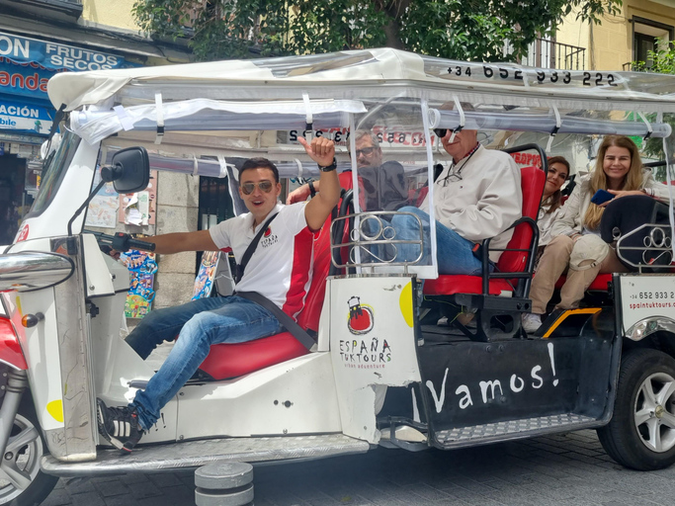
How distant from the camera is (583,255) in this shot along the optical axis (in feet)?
14.9

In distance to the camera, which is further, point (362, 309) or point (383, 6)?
point (383, 6)

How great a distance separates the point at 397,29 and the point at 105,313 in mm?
6205

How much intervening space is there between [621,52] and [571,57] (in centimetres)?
180

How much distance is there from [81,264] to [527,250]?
2.58 m

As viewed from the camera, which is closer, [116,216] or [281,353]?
[281,353]

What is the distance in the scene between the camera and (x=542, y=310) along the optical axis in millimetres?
4554

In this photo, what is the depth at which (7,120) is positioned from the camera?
1011 centimetres

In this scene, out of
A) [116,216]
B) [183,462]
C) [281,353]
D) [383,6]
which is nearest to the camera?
[183,462]

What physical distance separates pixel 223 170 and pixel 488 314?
233 centimetres

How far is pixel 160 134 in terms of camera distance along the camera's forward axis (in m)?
3.56

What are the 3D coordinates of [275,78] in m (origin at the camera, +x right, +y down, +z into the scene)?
(-0.33, -0.93, 3.67)

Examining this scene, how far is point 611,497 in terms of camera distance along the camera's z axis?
13.0 feet

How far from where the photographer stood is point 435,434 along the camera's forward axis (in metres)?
3.68

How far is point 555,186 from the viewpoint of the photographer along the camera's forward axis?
5579 millimetres

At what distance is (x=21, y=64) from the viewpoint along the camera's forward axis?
10054 millimetres

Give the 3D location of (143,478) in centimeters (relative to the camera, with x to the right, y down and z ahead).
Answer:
(-118, 138, 424)

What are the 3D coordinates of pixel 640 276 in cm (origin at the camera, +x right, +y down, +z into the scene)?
(200, 15, 452)

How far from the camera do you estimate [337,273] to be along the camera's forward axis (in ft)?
13.6

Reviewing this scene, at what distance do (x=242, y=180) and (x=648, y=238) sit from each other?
2.72 m

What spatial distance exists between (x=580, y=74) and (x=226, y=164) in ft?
8.53

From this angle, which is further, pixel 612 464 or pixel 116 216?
pixel 116 216

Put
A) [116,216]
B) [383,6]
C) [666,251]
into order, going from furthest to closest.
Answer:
[116,216] → [383,6] → [666,251]
